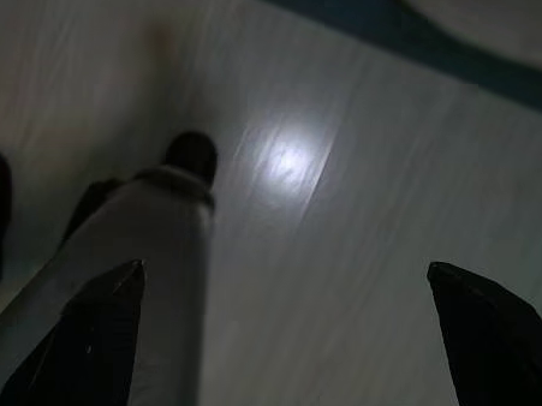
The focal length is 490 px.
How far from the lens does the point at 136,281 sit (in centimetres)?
10.7

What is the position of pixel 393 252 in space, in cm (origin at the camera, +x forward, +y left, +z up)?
(71.0, -17.5, -7.2)

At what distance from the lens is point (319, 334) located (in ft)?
2.382

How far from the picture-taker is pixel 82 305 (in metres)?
0.087

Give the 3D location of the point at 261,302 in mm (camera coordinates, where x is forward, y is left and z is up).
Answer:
(709, 15, -144)

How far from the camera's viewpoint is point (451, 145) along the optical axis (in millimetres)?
675

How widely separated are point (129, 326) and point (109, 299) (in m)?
0.012

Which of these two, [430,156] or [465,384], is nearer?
[465,384]

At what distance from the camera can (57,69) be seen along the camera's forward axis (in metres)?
0.611

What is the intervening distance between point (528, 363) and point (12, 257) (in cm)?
69.7

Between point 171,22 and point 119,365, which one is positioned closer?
point 119,365

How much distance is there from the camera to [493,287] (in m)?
0.097

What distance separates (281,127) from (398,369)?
38.7 centimetres

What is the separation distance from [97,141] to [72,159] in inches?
1.65

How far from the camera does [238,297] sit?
2.305ft

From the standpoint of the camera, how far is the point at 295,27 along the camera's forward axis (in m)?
0.635

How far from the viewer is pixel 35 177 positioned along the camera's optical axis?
0.634 metres

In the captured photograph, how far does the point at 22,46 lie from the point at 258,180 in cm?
34.7

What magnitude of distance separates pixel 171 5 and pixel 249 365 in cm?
51.5

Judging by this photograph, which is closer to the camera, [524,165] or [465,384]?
[465,384]

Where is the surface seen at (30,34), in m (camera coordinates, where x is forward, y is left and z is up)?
(0.600, 0.302, 0.212)
